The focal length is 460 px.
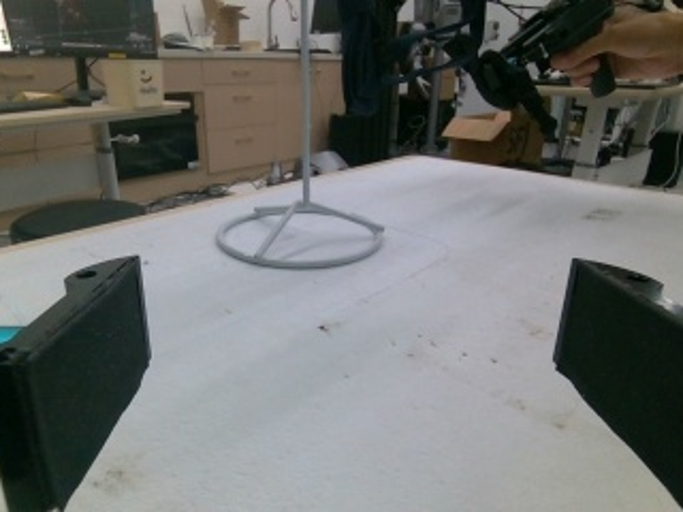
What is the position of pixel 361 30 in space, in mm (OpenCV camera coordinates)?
(10, -120, 247)

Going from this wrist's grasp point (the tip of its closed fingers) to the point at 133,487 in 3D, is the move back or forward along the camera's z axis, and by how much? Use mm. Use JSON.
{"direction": "forward", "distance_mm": 40}

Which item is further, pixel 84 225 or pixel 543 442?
pixel 84 225

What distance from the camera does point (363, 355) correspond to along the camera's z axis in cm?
23.5

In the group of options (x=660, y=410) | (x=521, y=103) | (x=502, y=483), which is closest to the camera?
(x=660, y=410)

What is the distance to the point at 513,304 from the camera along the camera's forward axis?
0.957 ft

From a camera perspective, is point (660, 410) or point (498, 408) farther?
point (498, 408)

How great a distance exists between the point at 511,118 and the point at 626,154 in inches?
25.73

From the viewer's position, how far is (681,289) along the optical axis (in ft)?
1.054

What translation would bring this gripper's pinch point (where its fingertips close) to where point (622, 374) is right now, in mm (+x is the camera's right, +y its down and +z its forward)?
(46, 12, -33)

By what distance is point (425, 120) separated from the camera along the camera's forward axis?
140.41 inches

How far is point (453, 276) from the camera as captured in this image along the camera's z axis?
32.6 centimetres

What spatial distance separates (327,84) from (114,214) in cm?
247.3

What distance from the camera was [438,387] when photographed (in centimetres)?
21.4

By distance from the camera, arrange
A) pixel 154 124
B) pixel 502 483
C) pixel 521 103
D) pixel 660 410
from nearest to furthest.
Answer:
pixel 660 410, pixel 502 483, pixel 521 103, pixel 154 124

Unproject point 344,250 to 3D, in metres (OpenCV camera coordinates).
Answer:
(0.002, -0.004, 0.364)

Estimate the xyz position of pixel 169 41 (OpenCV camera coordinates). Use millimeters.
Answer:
(-1028, -1282, 2684)

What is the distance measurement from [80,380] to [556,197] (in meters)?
0.544

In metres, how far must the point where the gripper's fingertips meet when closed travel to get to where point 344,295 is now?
0.180

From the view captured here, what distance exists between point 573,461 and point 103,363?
172mm

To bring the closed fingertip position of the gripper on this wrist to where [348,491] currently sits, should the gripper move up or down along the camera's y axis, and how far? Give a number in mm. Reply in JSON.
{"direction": "down", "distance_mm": 73}

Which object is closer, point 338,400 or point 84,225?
point 338,400

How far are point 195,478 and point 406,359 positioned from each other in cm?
11.4

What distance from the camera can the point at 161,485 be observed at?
15.6cm

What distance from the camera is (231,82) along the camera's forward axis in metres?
2.861

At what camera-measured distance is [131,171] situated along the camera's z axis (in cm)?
260.8

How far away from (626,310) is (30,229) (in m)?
1.210
